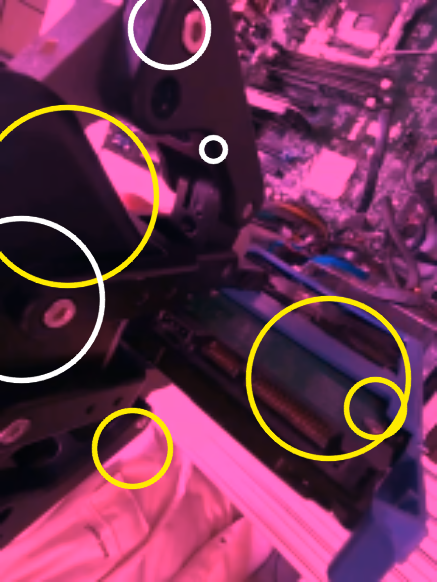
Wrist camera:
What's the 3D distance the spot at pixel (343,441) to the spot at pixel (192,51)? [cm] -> roughly 9.2 centimetres
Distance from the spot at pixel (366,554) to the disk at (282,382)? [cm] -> Around 4.2 centimetres.
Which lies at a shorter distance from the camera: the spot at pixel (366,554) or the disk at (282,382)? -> The spot at pixel (366,554) is closer to the camera.
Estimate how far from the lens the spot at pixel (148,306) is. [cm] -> That's 8.6 centimetres.
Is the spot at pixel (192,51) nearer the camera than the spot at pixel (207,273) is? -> Yes
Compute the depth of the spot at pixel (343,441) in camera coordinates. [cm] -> Depth: 8.9 centimetres.
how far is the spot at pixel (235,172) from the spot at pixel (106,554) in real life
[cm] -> Close to 67.2 centimetres.
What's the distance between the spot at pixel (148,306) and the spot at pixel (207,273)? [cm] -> ~2.5 centimetres
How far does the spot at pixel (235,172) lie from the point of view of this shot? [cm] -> Roughly 9.3 centimetres.
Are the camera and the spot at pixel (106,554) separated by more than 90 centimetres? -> No
